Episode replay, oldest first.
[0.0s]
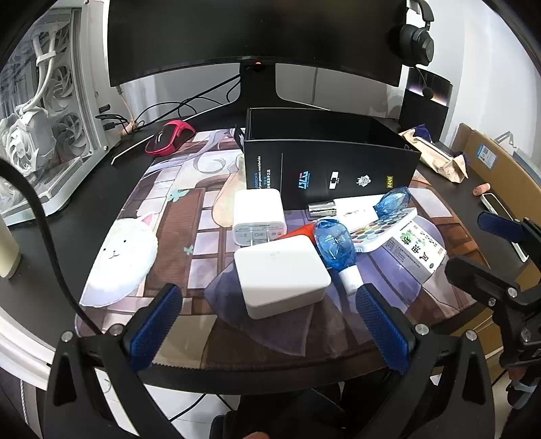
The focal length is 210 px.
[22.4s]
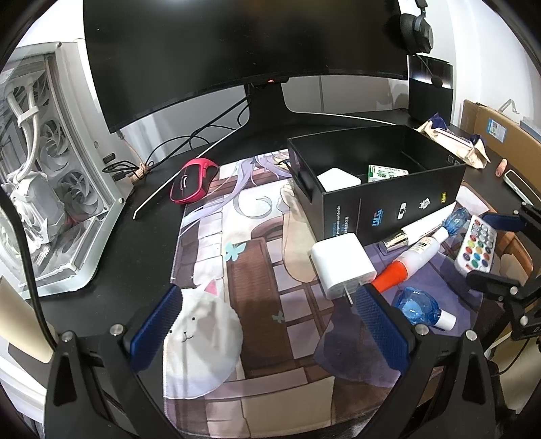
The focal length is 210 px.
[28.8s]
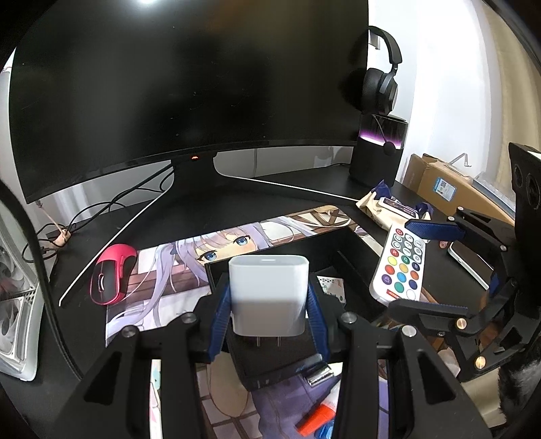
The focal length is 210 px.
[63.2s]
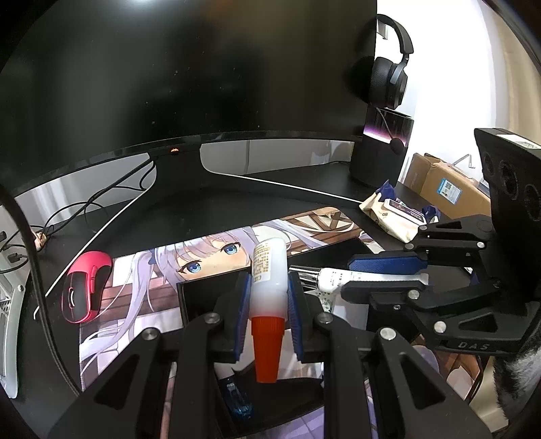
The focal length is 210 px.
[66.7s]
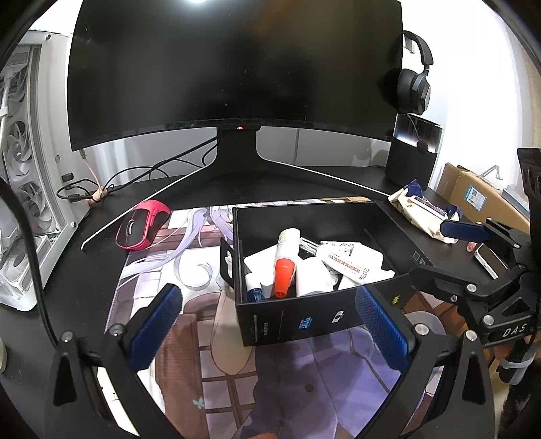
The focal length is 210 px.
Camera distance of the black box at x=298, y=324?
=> About 14.3 cm
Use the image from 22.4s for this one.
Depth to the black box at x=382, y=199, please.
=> About 14.7 cm
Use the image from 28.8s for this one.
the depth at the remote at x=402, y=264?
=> About 12.8 cm
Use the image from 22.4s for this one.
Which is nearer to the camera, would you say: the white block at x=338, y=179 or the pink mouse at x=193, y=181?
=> The white block
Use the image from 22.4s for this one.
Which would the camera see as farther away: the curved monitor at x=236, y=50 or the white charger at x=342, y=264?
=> The curved monitor
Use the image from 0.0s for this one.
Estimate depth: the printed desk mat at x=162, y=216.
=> About 19.6 cm
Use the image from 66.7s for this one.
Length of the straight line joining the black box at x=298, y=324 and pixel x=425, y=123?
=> About 51.8 cm
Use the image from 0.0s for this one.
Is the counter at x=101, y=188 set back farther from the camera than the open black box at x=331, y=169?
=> Yep
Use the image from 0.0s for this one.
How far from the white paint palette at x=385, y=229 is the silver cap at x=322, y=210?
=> About 6.1 cm
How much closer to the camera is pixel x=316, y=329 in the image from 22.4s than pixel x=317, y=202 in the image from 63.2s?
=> 24.6 cm
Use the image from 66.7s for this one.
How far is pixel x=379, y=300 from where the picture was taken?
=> About 8.6 cm
